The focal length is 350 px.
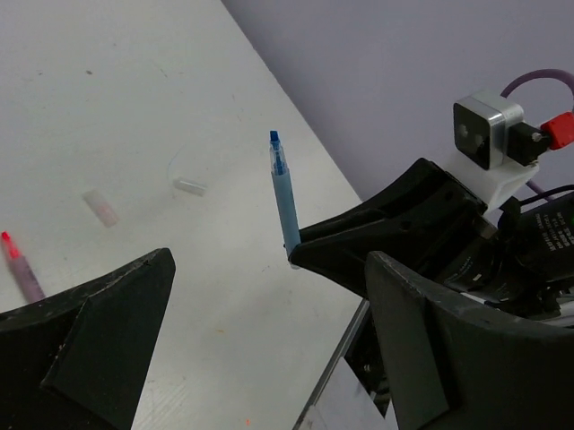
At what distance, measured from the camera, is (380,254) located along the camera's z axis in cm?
13.6

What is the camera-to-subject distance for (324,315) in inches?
20.29

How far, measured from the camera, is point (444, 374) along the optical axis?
78mm

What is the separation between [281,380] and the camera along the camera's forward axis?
0.417 metres

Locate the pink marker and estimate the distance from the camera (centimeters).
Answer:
[20, 264], 28.6 centimeters

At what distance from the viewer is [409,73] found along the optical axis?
2.147 feet

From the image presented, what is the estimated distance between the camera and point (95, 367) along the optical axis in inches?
3.55

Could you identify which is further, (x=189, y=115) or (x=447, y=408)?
(x=189, y=115)

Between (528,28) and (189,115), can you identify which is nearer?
(189,115)

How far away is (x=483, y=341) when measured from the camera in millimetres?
62

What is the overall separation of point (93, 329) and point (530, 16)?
714mm

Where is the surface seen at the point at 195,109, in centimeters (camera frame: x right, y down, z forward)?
(-12.5, -16.1, 52.0)

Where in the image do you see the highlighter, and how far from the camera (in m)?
(287,210), 0.223 m

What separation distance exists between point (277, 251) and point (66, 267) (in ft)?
0.885

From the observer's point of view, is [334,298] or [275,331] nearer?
[275,331]

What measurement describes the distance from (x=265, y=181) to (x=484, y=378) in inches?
19.94

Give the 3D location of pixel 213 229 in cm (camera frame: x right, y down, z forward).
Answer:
(-8.4, 1.5, 44.7)

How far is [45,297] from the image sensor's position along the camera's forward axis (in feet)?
0.948

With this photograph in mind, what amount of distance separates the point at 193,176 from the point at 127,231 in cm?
12.4
